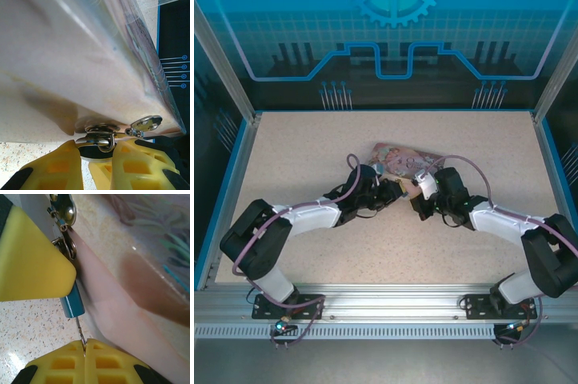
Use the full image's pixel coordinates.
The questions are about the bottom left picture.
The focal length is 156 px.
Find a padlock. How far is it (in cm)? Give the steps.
Position in the image: (73, 305)
Endpoints: (61, 304), (80, 297)
Apparent size = sqrt((80 - 61)^2 + (304 - 297)^2) = 20 px
Actual size ≈ 1.1 cm
Distance from the camera = focal length * actual size / apparent size = 156 * 1.1 / 20 = 8.6 cm
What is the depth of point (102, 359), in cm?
7.2
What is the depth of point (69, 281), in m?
0.08
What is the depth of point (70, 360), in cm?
7.2
